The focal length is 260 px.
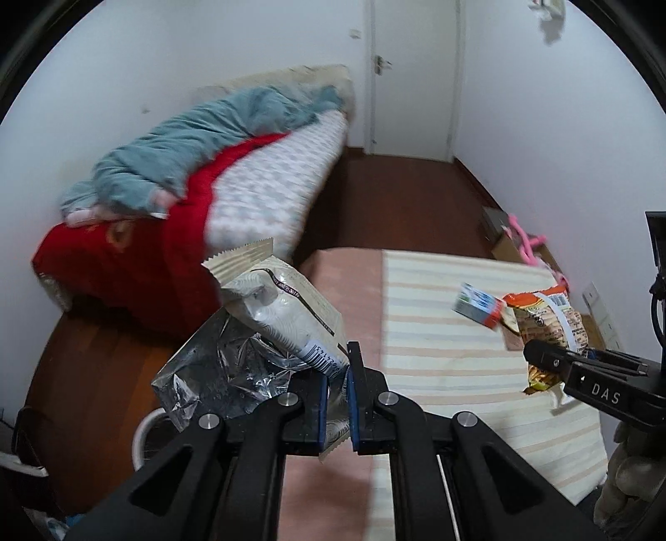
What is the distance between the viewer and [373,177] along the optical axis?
1.880m

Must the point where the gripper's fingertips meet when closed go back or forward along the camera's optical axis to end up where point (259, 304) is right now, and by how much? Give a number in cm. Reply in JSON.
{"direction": "back", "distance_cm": 4.5}

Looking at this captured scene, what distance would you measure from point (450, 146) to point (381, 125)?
72.6 cm

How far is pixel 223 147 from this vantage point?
988 mm

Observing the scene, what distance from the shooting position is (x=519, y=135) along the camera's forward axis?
107.5 cm

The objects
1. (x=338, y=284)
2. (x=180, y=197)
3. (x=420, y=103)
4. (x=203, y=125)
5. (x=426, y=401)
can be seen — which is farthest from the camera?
(x=420, y=103)

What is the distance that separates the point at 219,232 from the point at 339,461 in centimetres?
51.9

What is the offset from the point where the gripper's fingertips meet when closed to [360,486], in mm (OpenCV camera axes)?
(31, 219, 112)

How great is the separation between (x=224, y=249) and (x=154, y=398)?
66.2cm

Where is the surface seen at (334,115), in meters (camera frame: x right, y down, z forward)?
(-0.010, -1.205, 1.565)

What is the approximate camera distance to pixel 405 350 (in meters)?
0.381

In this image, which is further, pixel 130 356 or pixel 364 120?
pixel 364 120

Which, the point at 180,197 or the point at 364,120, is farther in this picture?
the point at 364,120

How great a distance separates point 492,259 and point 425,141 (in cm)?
155.6

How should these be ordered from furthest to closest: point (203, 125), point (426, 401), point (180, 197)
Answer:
point (203, 125)
point (180, 197)
point (426, 401)

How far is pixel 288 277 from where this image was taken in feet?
0.327

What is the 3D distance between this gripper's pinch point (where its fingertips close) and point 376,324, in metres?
0.297

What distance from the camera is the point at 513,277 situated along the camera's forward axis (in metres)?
0.485

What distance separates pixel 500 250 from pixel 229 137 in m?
1.435

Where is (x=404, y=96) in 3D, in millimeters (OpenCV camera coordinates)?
(633, -1697, 1818)

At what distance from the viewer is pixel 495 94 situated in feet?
3.899

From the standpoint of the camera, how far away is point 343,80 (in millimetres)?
1661

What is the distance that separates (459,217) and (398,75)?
4.795ft

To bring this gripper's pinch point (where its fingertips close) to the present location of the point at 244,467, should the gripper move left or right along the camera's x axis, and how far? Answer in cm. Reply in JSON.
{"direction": "left", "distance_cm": 2.1}

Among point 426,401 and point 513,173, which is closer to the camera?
point 426,401

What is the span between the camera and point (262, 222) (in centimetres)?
55.4

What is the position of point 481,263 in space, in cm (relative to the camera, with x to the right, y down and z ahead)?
(33.3, -4.4, 51.6)
